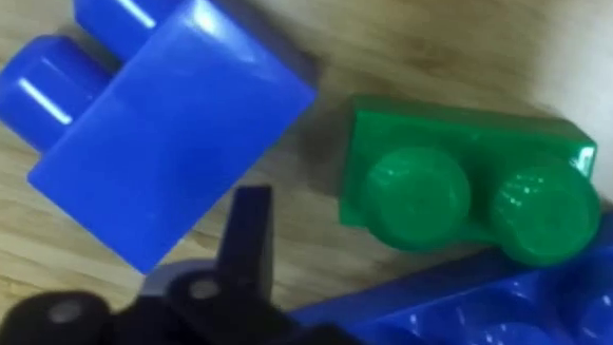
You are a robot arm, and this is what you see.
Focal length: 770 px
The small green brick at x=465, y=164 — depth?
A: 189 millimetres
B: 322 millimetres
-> A
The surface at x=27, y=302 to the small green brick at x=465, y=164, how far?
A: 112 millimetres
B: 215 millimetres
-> A
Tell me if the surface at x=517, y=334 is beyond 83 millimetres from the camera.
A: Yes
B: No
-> A
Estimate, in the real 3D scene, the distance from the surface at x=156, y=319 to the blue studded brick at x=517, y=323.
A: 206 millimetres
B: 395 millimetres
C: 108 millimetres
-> C
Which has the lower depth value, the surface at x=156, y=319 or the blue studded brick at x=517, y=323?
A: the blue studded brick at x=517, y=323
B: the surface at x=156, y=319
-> B
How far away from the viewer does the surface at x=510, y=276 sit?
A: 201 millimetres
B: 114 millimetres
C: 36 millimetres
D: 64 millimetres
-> A
